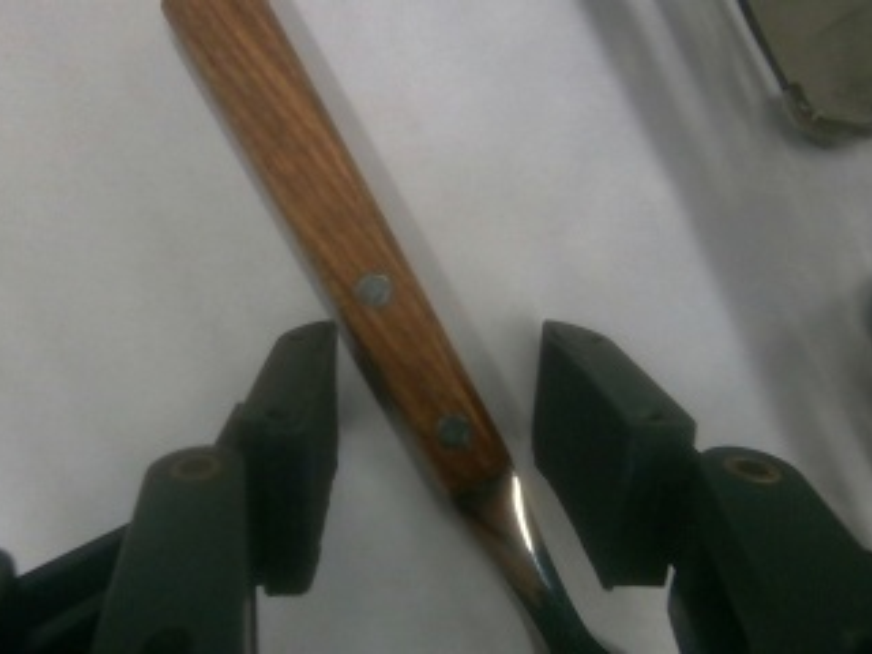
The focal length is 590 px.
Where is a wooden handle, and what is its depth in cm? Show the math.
Pixel: (230, 31)
Edges: (307, 252), (380, 210)
Span in the image = √((380 - 307)² + (252 - 210)²) = 84 px
Actual span ≈ 1.4 cm
Distance = focal length × actual span / span in the image = 590 × 1.4 / 84 = 9.8 cm
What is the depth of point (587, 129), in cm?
10.8
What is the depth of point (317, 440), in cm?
7.5
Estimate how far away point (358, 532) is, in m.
0.12
